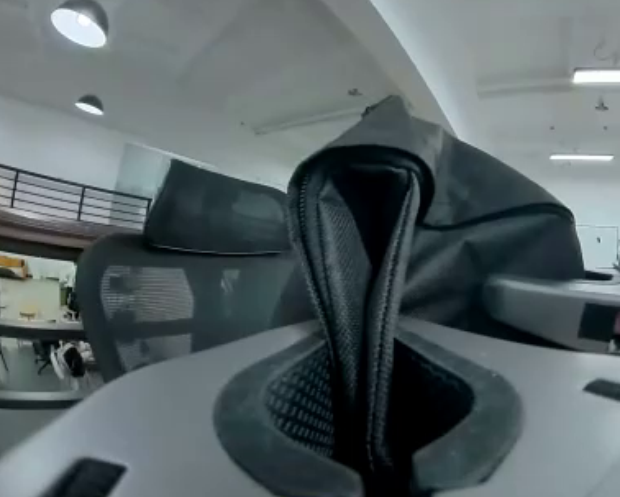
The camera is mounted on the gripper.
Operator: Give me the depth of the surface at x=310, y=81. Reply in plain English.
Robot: About 3.47 m from the camera.
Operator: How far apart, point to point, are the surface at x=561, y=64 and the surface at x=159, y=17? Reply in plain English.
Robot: My estimate is 5.37 m.
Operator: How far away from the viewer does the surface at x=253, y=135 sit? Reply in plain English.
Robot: The depth is 5.39 m.
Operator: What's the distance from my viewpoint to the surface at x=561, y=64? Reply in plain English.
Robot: Looks like 1.53 m.
